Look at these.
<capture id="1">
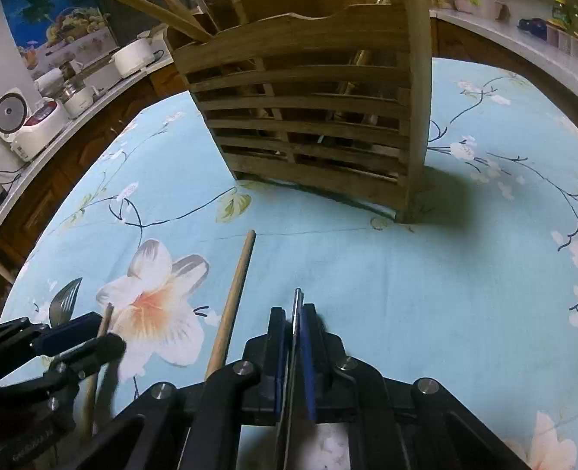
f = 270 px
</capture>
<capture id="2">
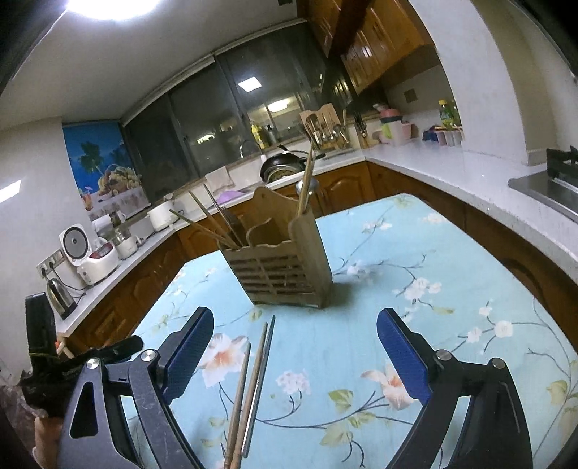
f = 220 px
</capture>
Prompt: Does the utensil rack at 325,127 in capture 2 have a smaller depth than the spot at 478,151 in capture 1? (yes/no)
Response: no

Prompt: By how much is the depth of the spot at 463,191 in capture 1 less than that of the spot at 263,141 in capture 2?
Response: 156.3 cm

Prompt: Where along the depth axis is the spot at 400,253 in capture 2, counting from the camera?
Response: ~36.5 cm

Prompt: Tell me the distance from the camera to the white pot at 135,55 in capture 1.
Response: ~117.3 cm

